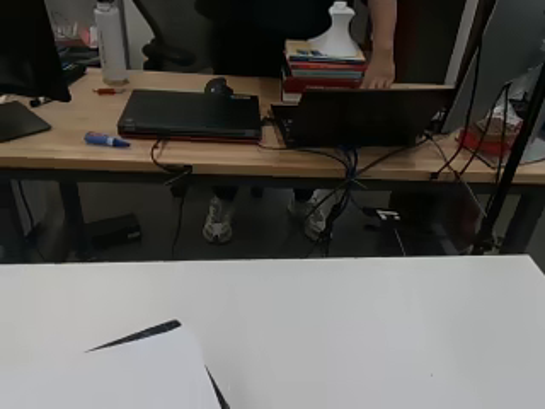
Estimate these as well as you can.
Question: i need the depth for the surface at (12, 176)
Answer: around 1.26 m

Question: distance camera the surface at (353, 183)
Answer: around 1.30 m

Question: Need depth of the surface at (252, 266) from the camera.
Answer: around 0.79 m

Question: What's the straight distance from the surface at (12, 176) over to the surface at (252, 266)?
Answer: around 0.78 m

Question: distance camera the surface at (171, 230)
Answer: around 2.27 m

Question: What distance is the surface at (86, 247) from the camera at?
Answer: around 2.08 m

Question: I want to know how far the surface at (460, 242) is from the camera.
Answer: around 2.28 m

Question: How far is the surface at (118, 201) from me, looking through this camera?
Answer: around 2.41 m

